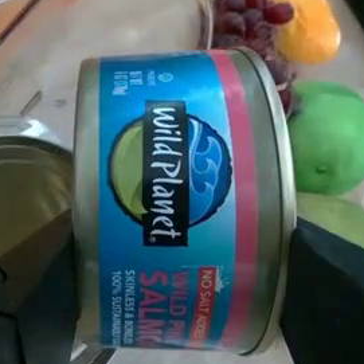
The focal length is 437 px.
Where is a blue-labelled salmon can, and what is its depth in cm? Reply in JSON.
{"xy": [179, 195], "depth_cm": 8.2}
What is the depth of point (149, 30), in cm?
26.2
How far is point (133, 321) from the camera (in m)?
0.088
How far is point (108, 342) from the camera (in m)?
0.092
